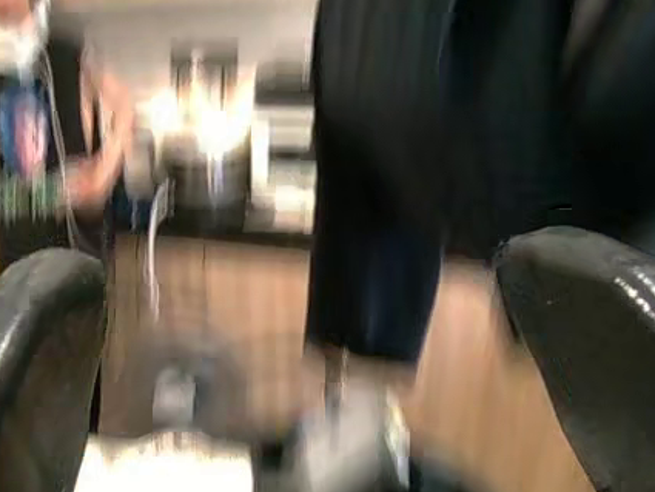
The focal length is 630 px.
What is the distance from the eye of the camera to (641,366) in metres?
0.072

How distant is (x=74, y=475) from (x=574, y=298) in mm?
72

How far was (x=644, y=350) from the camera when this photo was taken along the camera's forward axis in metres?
0.072

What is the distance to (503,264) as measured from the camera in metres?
0.106

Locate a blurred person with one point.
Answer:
(31, 85)

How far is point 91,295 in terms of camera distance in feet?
0.283

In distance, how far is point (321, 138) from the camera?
1.691 feet

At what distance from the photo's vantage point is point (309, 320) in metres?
0.622

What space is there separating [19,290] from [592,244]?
0.254 feet

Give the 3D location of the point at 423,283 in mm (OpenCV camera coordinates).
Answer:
(87, 35, 586)

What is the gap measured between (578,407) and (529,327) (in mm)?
16

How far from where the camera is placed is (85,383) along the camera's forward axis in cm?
8.4

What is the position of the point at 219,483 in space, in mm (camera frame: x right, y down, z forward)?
(-57, 126, 321)

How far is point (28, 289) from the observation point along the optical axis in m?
0.074
